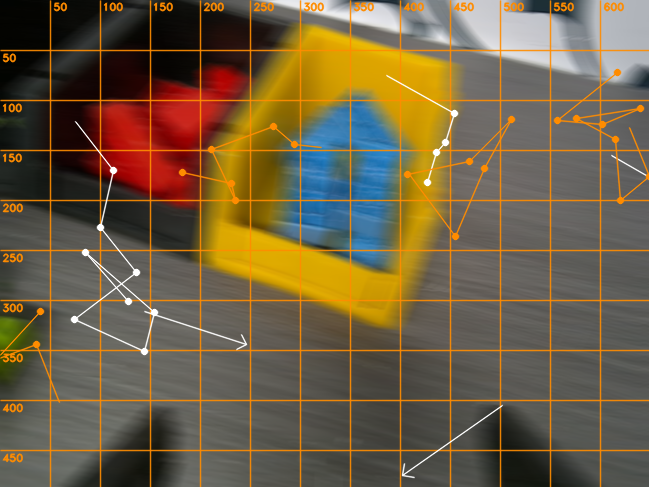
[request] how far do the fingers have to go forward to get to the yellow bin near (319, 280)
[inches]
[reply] 4.2
